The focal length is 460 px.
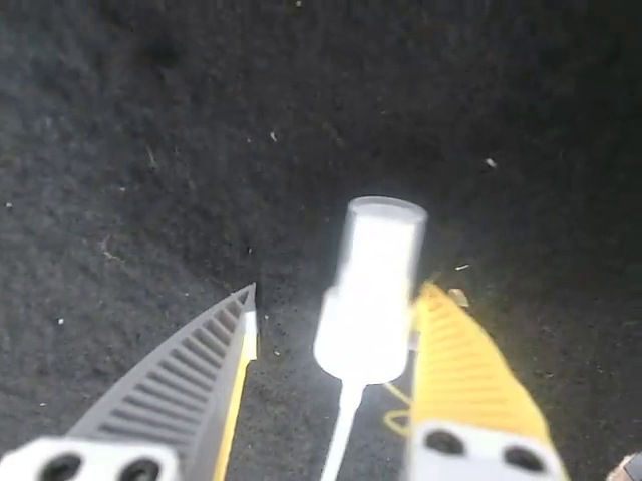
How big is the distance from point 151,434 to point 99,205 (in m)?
0.07

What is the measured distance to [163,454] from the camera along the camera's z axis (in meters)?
0.07

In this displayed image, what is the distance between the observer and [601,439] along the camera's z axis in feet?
0.48

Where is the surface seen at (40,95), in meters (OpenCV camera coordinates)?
(-0.064, -0.033, 0.109)

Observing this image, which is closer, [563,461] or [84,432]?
[84,432]

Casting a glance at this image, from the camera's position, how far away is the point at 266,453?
6.03 inches

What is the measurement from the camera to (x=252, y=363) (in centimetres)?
14.0

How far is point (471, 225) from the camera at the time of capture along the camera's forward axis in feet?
0.39

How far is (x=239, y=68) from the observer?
105mm

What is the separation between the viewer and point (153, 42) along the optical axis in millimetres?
104

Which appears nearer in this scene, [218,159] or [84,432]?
[84,432]

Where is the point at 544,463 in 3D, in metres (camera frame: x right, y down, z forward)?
(0.037, 0.036, 0.071)

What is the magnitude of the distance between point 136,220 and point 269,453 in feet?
0.29

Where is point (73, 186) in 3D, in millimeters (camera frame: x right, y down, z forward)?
(-60, -12, 118)

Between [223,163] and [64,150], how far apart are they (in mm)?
40

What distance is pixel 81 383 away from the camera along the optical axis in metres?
0.14

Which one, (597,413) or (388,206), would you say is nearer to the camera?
(388,206)

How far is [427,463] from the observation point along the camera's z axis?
72mm

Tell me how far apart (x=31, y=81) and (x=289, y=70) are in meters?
0.06

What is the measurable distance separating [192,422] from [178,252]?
5.3cm

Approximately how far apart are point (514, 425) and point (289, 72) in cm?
8.5

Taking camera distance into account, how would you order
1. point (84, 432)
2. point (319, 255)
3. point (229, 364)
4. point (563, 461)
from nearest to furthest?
point (84, 432) → point (229, 364) → point (319, 255) → point (563, 461)

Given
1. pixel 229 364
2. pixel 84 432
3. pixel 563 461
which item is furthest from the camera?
pixel 563 461
